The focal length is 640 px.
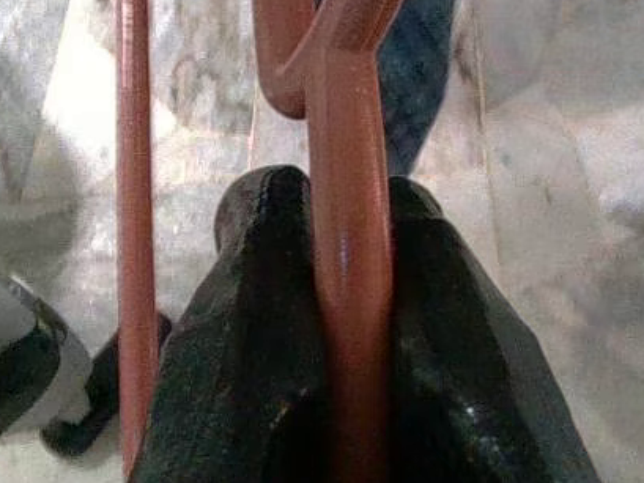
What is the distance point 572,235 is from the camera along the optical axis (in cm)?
79.4

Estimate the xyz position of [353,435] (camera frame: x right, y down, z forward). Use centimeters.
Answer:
(0.3, 1.9, 6.3)

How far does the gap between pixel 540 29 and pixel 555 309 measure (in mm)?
407

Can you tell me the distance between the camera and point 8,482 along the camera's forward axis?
763mm

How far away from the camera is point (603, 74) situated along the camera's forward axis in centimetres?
86.5

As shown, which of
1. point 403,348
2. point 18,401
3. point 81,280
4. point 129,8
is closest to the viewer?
point 403,348

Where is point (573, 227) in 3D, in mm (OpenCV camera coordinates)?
(314, -18, 797)

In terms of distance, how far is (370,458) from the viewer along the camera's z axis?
0.063 metres

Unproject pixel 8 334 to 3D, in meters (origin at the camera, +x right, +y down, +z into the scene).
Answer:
(-0.196, 0.058, 0.400)

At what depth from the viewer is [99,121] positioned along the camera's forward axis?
2.956 feet

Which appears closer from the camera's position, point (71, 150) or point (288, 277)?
point (288, 277)

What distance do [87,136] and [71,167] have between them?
0.168ft

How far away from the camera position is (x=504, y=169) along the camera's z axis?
0.829 metres

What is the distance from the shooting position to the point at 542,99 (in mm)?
859

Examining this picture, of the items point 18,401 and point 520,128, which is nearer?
point 18,401

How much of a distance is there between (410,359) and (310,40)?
37 mm

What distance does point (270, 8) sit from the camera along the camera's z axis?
0.085m

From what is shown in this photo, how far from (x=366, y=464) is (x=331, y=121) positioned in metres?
0.034

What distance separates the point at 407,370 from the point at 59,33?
104.2 cm

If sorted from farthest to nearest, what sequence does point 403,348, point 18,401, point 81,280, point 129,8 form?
point 81,280 > point 18,401 > point 129,8 > point 403,348

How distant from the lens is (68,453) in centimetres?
73.4

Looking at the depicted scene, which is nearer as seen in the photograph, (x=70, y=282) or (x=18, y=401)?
(x=18, y=401)

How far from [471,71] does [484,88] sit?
0.106 feet
